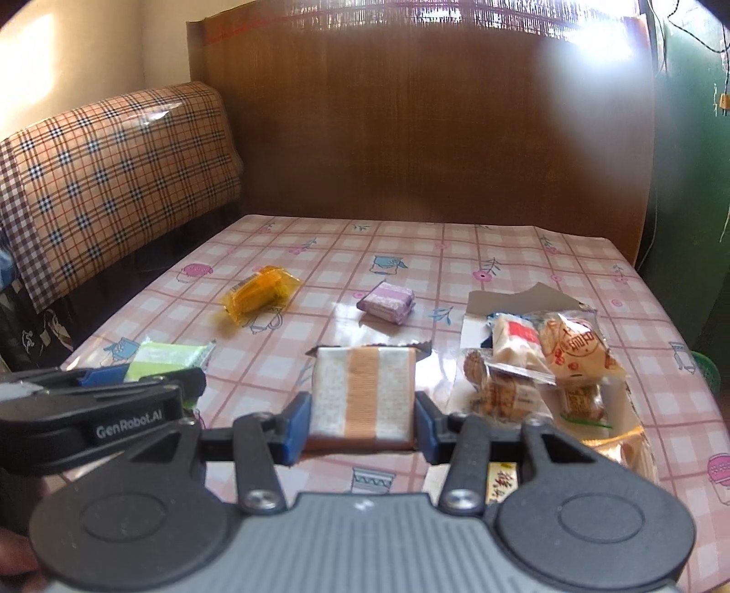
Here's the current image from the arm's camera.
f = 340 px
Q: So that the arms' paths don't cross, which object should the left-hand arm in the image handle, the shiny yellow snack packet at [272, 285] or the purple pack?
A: the shiny yellow snack packet
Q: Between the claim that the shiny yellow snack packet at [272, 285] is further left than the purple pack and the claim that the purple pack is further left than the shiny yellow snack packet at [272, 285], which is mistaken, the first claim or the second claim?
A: the second claim
